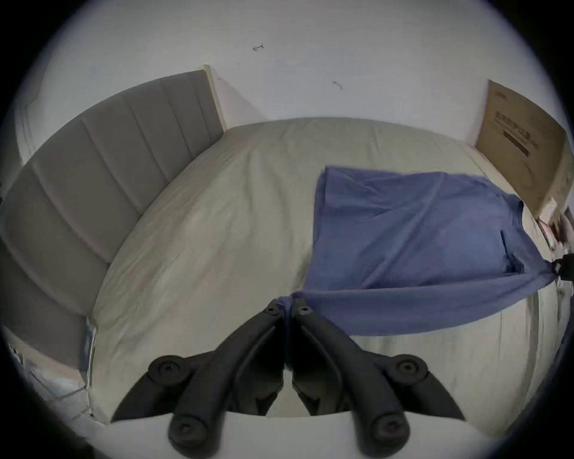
Operator: Work out whether the blue short-sleeved shirt @ 413,236 or point 189,97 is the more distant one. Answer in JSON.
Robot: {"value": "point 189,97"}
Operator: Find the distance between point 250,163 and the camera. (in cm) A rough figure will do. Answer in JSON.
Robot: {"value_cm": 42}
Operator: Which lies at a shorter distance from the camera: point 397,249 or point 224,236? Answer in JSON.
Robot: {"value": "point 397,249"}
Operator: how far between point 186,217 and the blue short-sleeved shirt @ 413,236
(in cm) A rough figure will do. Answer in JSON.
Robot: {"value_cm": 41}
Operator: At what distance from the camera does point 385,166 appear in cm? A rough figure will do. Answer in JSON.
Robot: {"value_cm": 34}
Operator: Depth of point 186,217 from the viewer in cm? A rough figure will do. Answer in JSON.
Robot: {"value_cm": 31}
Operator: what is distance of point 325,149 to the camera
(in cm) A rough figure will do. Answer in JSON.
Robot: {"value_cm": 42}
